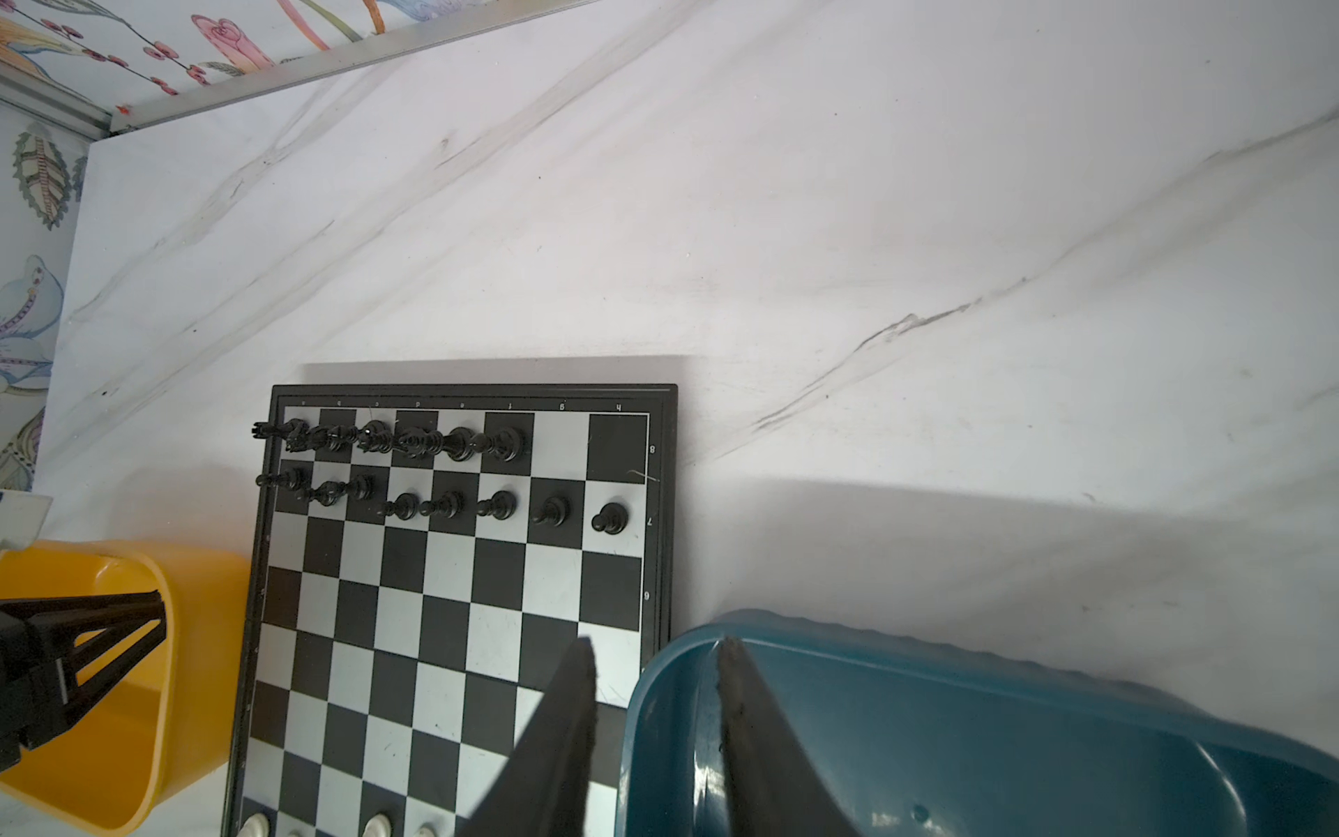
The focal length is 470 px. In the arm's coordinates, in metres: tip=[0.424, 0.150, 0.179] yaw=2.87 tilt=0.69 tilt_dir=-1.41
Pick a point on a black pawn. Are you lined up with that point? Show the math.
Black pawn: at (611, 521)
Going straight down, the gripper lands at: (748, 544)
Gap right in the image ≈ -0.064 m
Gap up in the image ≈ 0.012 m
Image right, in the arm's axes = (cos(yaw), sin(yaw)) = (cos(2.87), sin(2.87)) = (-0.963, 0.268)
Image up, in the arm's axes = (-sin(yaw), cos(yaw)) = (-0.268, -0.963)
Move = gap right × image right + gap up × image up = -0.064 × (-0.963, 0.268) + 0.012 × (-0.268, -0.963) = (0.058, -0.029) m
Target = tip + move = (0.424, 0.150) + (0.058, -0.029) = (0.482, 0.121) m
Distance to move = √(0.058² + (-0.029)²) = 0.065 m
Lined up (within 0.02 m)? 0.065 ≥ 0.02, so no
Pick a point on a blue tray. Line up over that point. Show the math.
Blue tray: at (955, 742)
Going straight down, the gripper lands at: (748, 544)
Gap right in the image ≈ 0.090 m
Gap up in the image ≈ -0.077 m
Image right, in the arm's axes = (cos(yaw), sin(yaw)) = (cos(2.87), sin(2.87)) = (-0.963, 0.268)
Image up, in the arm's axes = (-sin(yaw), cos(yaw)) = (-0.268, -0.963)
Move = gap right × image right + gap up × image up = 0.090 × (-0.963, 0.268) + (-0.077) × (-0.268, -0.963) = (-0.066, 0.098) m
Target = tip + move = (0.424, 0.150) + (-0.066, 0.098) = (0.358, 0.248) m
Distance to move = √((-0.066)² + 0.098²) = 0.118 m
Lined up already (within 0.02 m)? 0.118 ≥ 0.02, so no
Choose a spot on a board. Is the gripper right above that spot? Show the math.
Board: at (415, 623)
Going straight down, the gripper lands at: (748, 544)
Gap right in the image ≈ -0.201 m
Gap up in the image ≈ -0.051 m
Image right, in the arm's axes = (cos(yaw), sin(yaw)) = (cos(2.87), sin(2.87)) = (-0.963, 0.268)
Image up, in the arm's axes = (-sin(yaw), cos(yaw)) = (-0.268, -0.963)
Move = gap right × image right + gap up × image up = -0.201 × (-0.963, 0.268) + (-0.051) × (-0.268, -0.963) = (0.207, -0.005) m
Target = tip + move = (0.424, 0.150) + (0.207, -0.005) = (0.631, 0.145) m
Distance to move = √(0.207² + (-0.005)²) = 0.207 m
Lined up (within 0.02 m)? 0.207 ≥ 0.02, so no
